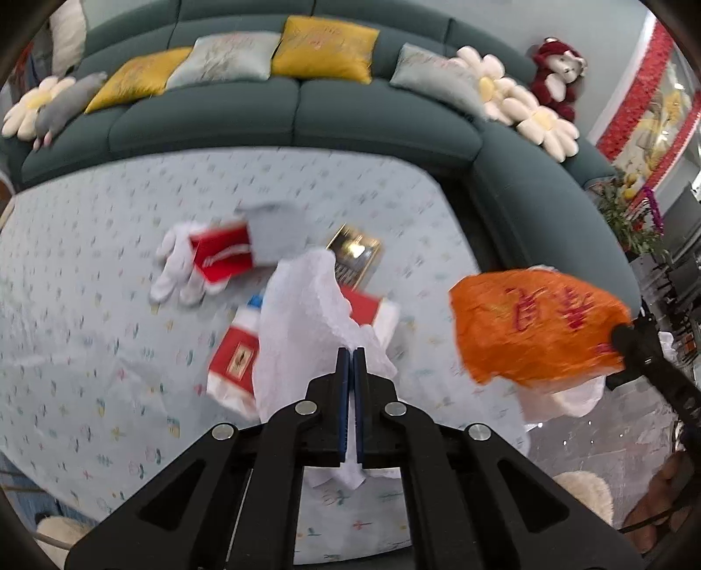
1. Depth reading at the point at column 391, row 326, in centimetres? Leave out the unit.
25.2
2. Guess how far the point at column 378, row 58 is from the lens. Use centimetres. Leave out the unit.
91.5
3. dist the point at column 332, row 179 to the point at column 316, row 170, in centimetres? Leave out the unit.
3.5
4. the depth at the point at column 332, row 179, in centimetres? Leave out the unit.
41.0
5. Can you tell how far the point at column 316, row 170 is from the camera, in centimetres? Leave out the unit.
41.6
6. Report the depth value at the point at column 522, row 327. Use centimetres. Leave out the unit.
14.0
